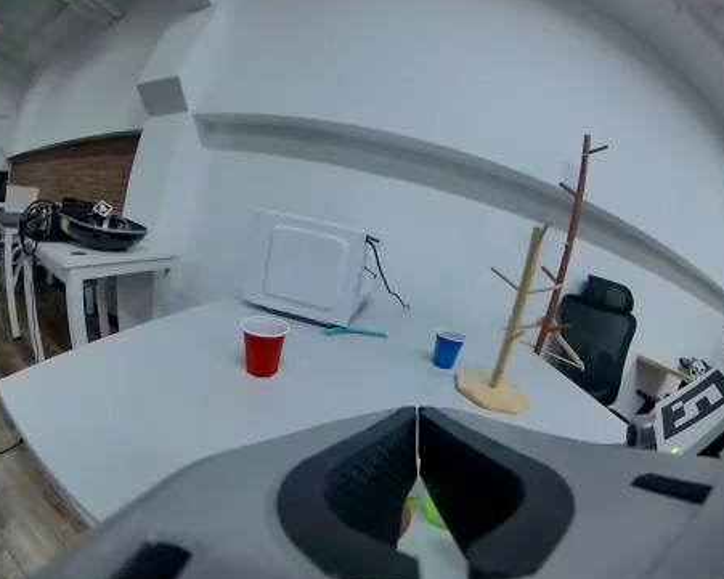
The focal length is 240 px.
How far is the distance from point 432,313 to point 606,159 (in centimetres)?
126.9

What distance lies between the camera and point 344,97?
955 mm

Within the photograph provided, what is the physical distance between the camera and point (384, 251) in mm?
1157

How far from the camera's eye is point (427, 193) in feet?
3.596

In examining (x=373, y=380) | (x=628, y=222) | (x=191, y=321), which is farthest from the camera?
(x=628, y=222)

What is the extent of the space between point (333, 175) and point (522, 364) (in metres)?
1.145

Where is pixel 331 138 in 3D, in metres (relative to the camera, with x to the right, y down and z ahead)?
(-0.178, -0.760, 1.132)

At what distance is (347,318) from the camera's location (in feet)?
1.980

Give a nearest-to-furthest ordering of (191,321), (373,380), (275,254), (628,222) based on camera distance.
1. (373,380)
2. (191,321)
3. (275,254)
4. (628,222)

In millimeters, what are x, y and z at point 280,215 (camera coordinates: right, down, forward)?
(-204, -180, 588)

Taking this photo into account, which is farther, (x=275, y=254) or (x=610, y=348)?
(x=610, y=348)

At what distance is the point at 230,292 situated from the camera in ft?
4.282

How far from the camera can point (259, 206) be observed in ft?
4.019

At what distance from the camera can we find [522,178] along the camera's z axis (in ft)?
3.050

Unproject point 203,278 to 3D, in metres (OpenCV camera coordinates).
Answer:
(-0.918, -0.063, 1.328)

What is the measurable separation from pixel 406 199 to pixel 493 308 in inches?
27.77

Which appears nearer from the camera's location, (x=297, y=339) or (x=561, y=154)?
(x=297, y=339)

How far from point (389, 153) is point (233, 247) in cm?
94.4

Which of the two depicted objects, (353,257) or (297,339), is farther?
(353,257)

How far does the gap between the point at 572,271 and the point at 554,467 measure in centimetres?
147.8

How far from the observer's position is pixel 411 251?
1138mm

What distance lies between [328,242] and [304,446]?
530mm

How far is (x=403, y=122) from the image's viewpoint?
934 millimetres
